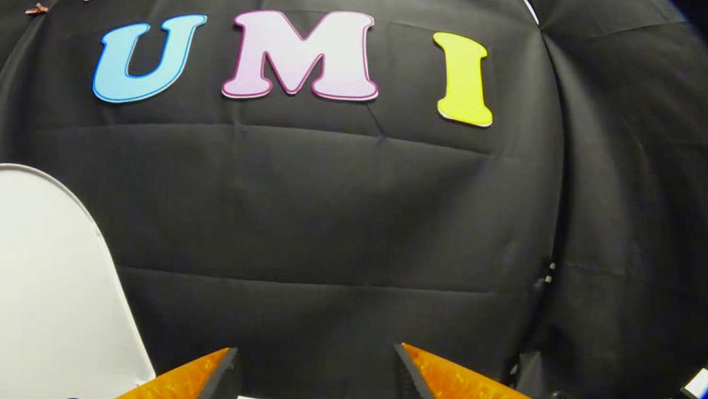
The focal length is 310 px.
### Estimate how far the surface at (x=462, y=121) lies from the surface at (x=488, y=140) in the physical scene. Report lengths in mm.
89 mm

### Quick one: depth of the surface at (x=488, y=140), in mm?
749 mm

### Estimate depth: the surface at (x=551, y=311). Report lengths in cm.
71.6 cm

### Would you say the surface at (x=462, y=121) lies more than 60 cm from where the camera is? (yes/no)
yes

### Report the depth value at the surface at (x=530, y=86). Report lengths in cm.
76.9 cm

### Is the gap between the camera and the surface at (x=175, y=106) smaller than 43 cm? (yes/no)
no

